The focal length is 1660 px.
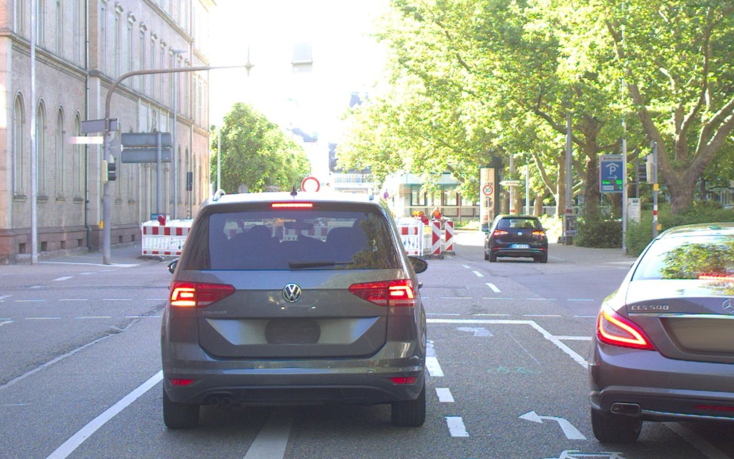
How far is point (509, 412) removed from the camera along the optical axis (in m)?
12.3

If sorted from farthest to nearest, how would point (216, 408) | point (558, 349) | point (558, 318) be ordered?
1. point (558, 318)
2. point (558, 349)
3. point (216, 408)

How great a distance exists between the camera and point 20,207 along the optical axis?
4305 centimetres

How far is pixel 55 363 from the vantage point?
16679 millimetres

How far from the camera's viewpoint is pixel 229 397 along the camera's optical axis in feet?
34.6

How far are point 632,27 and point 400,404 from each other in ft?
133

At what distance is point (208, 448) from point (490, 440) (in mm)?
1820

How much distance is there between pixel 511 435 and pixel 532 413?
4.24 ft

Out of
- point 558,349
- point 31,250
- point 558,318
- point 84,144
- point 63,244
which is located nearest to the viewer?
point 558,349

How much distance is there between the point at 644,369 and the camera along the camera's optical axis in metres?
9.53

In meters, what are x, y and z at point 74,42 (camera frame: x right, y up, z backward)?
(-9.04, 5.71, -51.35)

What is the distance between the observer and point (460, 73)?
71974 mm

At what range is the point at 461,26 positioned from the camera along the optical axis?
228 feet

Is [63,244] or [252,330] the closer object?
[252,330]

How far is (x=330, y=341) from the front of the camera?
418 inches

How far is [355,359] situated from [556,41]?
5459 cm

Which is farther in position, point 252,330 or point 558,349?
point 558,349

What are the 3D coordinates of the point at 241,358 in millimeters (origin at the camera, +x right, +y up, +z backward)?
(-792, -808, -10535)

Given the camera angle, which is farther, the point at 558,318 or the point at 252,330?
the point at 558,318

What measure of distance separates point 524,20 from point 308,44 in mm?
21697

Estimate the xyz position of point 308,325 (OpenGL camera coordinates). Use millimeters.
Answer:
(-374, -604, -10584)

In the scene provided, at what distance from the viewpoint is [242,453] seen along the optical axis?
10.2 m

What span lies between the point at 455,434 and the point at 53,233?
1325 inches
